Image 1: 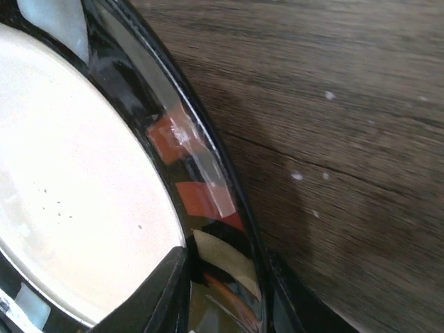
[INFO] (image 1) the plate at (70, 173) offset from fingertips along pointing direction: 1.4 in
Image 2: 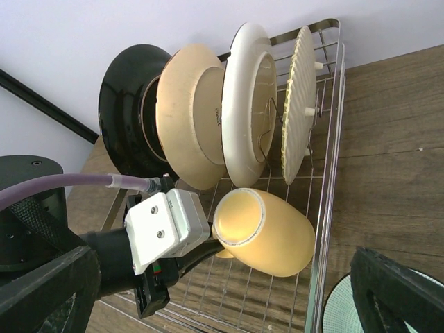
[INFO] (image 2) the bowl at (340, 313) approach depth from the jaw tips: 3.5 in
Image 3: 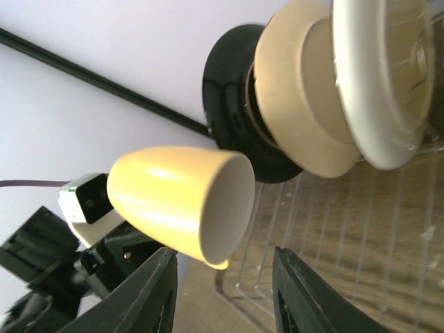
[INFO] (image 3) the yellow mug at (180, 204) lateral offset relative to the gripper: 1.1 in left
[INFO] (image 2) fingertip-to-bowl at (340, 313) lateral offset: 4.1 in right
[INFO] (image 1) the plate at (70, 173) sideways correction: 2.8 in left
